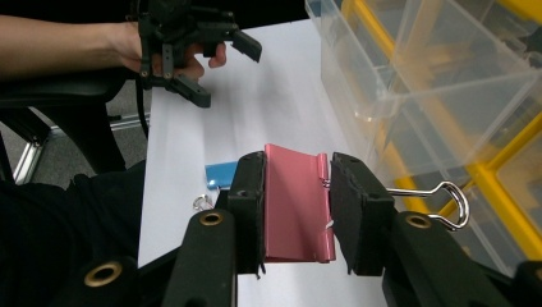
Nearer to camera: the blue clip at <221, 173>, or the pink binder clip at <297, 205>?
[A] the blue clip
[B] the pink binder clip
[B] the pink binder clip
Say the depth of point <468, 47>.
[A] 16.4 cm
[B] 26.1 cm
[A] 16.4 cm
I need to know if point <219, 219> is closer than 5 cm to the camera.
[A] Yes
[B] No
[B] No
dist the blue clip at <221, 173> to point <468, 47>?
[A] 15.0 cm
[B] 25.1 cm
[B] 25.1 cm
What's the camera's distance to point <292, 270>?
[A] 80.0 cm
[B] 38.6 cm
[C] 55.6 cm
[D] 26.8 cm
[D] 26.8 cm
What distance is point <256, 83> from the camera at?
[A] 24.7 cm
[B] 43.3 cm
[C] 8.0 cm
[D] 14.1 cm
[B] 43.3 cm
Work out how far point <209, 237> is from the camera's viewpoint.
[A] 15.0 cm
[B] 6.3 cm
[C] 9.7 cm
[B] 6.3 cm
